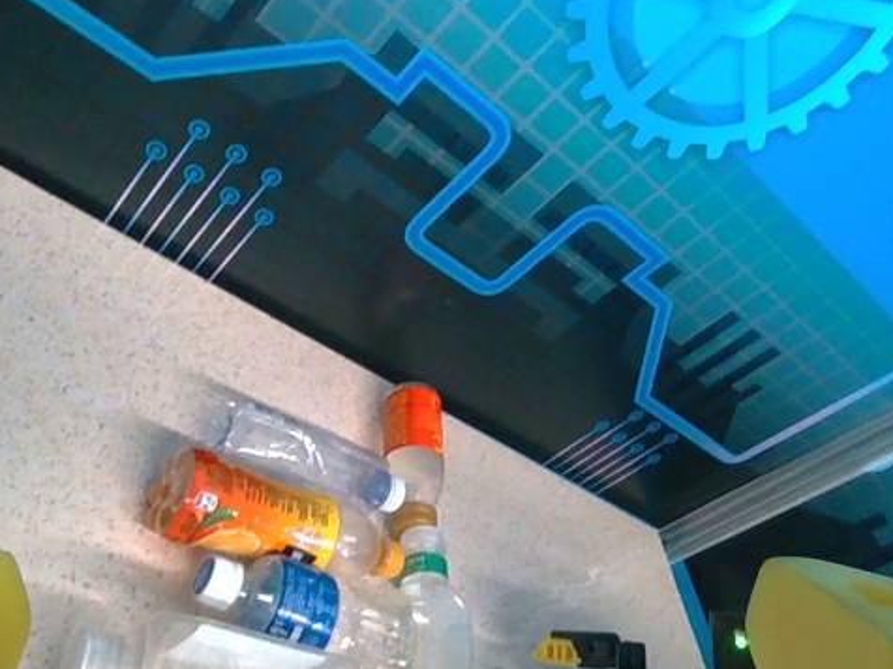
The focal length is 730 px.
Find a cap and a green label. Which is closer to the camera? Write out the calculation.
Cap: pixel (218, 578), depth ≈ 46.0 cm
Green label: pixel (432, 563), depth ≈ 60.2 cm
Compare the depths: 46.0 < 60.2
Closer to the camera: cap
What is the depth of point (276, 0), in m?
0.542
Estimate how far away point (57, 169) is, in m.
0.627
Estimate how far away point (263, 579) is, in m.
0.474
